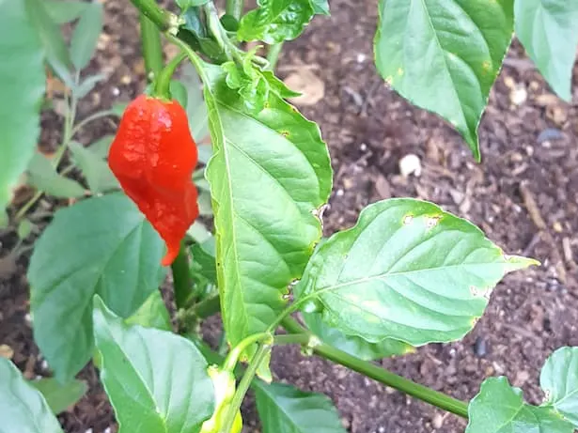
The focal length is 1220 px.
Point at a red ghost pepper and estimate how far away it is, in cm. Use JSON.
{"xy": [158, 166], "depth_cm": 47.7}
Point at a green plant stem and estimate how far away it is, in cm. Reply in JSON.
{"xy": [380, 373], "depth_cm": 48.5}
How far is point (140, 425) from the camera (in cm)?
37.5
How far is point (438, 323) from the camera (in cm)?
43.2
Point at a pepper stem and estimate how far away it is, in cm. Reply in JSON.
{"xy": [166, 78], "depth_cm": 46.0}
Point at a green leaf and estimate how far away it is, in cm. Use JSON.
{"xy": [261, 203], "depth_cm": 43.2}
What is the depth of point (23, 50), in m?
0.268
